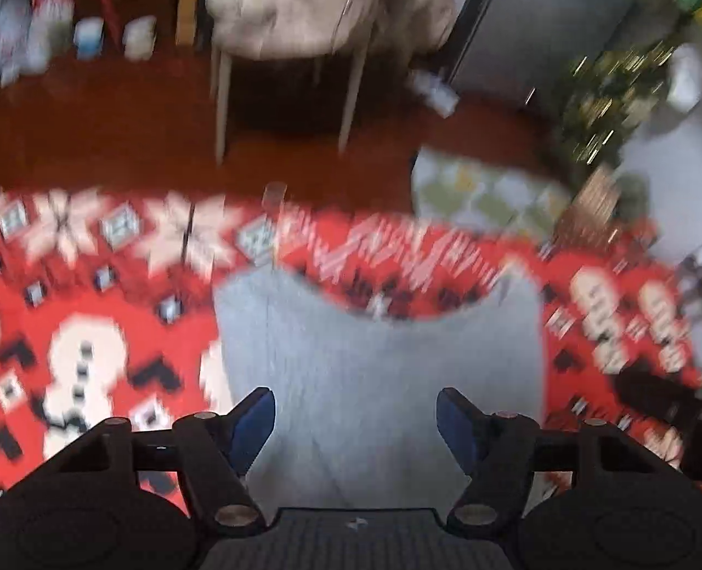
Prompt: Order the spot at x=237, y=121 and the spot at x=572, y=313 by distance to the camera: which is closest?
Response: The spot at x=572, y=313.

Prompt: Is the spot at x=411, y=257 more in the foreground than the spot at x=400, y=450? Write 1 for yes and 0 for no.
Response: 0

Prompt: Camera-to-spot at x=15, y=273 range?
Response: About 27.7cm.

